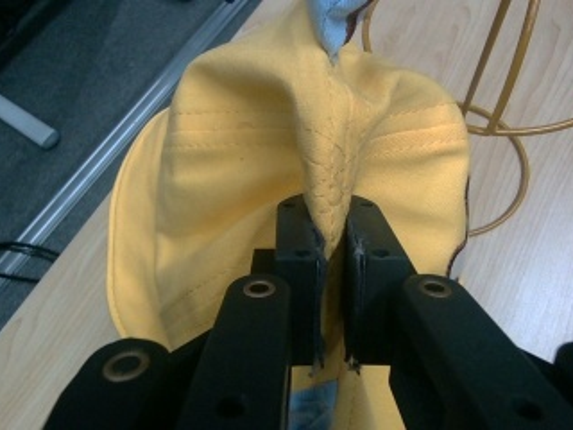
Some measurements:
Measure how far point <153, 49> and point <128, 124> are from each other. Measure in meters.
=> Approx. 0.32 m.
what depth is point <47, 22> at
Measure in meters.
=> Approx. 1.54 m.
Need the farther of point <570, 269> and point <418, 328> from the camera.
=> Point <570, 269>.
point <312, 341> vs point <108, 144>, which is further away
=> Point <108, 144>.
